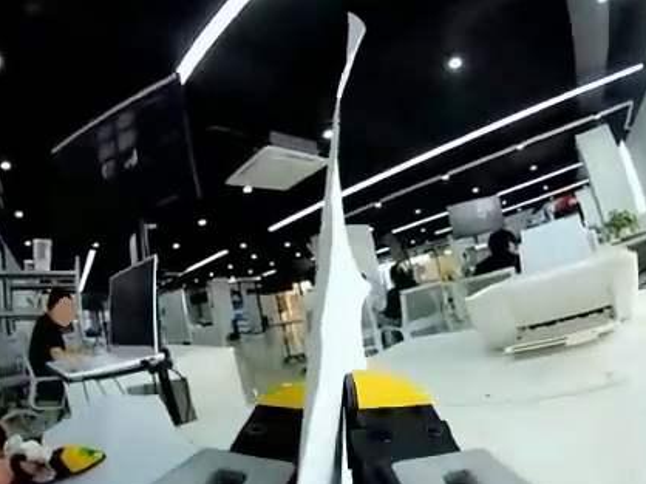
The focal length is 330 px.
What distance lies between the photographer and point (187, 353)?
195.0 cm

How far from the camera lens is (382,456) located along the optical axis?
6.3 centimetres

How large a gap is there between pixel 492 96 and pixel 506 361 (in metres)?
3.643

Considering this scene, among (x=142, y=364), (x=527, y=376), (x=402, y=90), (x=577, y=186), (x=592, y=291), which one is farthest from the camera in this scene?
(x=577, y=186)

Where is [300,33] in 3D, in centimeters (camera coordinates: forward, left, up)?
(213.6, 19.5, 159.9)

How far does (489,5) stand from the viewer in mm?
1889

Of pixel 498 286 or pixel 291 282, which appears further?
pixel 291 282

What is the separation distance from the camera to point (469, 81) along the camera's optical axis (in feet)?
9.560

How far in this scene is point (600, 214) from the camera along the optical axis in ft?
12.248

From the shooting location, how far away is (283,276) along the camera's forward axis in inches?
188.67

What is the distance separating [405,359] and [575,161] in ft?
18.942

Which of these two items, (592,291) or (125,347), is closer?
(592,291)

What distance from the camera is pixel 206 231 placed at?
16.736ft

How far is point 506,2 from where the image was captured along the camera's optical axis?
183.4 cm

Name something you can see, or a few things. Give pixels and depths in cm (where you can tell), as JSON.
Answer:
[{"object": "white printer", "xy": [549, 308], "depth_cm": 59.4}, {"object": "white sheet", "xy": [336, 268]}, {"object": "monitor", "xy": [133, 308], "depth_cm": 74.4}]

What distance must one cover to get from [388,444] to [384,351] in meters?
1.020

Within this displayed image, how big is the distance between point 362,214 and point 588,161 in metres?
3.967

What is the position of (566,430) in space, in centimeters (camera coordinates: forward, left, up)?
(23.9, -26.3, -21.5)
